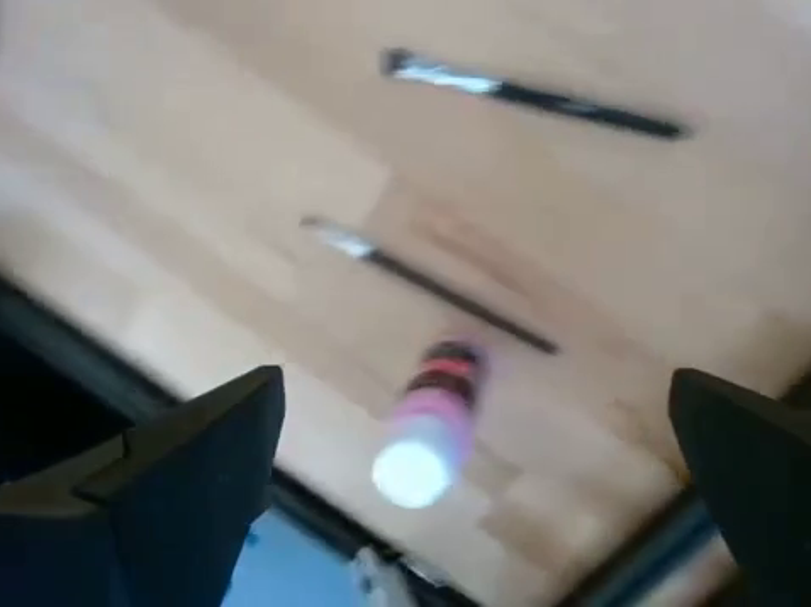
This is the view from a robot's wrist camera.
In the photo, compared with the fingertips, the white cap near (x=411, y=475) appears lower.
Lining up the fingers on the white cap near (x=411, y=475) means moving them 18 mm to the left and 70 mm down.
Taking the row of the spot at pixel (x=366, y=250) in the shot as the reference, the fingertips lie below it.
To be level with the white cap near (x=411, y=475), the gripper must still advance 62 mm.
